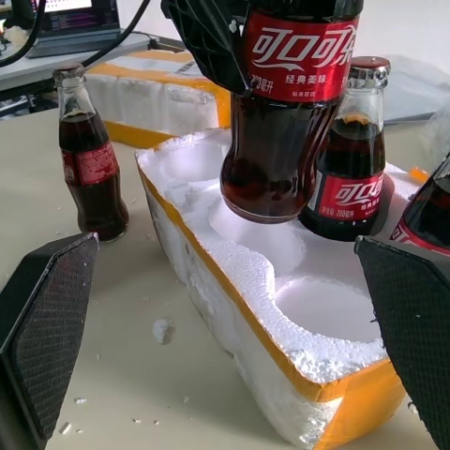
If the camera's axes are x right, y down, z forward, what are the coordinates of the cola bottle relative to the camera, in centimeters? (-7.6, -5.0, 34.6)
